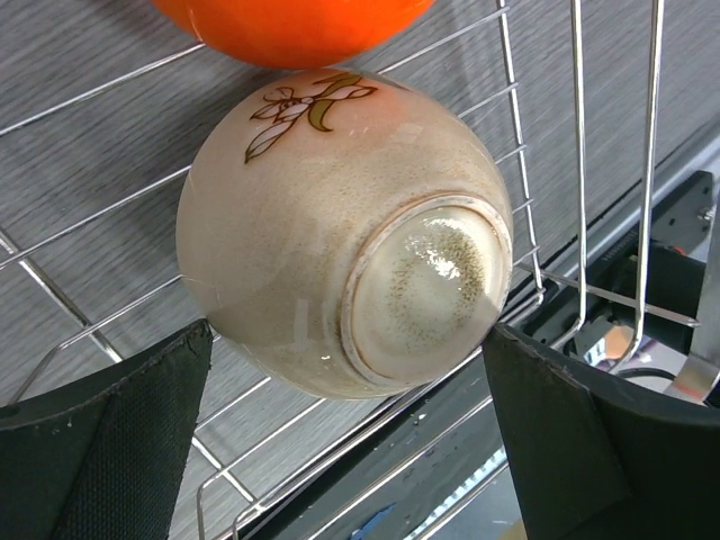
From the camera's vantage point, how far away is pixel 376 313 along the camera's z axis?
4.39 inches

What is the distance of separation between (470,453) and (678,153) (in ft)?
0.89

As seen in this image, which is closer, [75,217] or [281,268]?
[281,268]

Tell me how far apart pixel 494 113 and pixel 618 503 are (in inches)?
7.53

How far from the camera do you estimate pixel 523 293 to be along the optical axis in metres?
0.29

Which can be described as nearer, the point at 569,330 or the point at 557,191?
the point at 557,191

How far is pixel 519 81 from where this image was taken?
22.3 centimetres

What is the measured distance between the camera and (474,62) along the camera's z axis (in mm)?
205

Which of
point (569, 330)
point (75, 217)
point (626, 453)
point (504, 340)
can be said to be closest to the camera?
point (626, 453)

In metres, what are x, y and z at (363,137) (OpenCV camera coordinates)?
(0.001, -0.034, 0.112)

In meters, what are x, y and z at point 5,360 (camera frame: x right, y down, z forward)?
(-0.130, 0.032, 0.159)

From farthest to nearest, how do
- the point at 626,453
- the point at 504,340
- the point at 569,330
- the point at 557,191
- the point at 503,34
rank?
the point at 569,330
the point at 557,191
the point at 503,34
the point at 504,340
the point at 626,453

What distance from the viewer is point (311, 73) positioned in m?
0.14

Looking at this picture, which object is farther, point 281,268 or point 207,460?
point 207,460

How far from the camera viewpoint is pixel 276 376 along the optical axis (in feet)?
0.42

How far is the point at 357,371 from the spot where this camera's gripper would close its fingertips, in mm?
34

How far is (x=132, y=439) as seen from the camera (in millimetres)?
93

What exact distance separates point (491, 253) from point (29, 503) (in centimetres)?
11.2

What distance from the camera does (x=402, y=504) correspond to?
319 millimetres

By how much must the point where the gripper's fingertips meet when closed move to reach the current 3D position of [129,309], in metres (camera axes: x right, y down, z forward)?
(-0.088, -0.003, 0.024)

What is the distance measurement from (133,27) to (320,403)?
19.0 centimetres

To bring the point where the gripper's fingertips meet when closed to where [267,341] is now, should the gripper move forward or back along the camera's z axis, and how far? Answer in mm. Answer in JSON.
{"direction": "back", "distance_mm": 33}

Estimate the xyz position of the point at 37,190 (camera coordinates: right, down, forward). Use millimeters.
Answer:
(-107, -27, 144)

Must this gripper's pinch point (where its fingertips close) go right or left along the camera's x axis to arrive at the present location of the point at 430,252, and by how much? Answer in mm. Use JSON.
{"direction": "right", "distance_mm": 21}

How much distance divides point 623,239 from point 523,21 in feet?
0.60

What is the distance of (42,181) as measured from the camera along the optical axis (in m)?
0.14

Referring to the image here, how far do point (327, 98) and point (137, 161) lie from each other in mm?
78
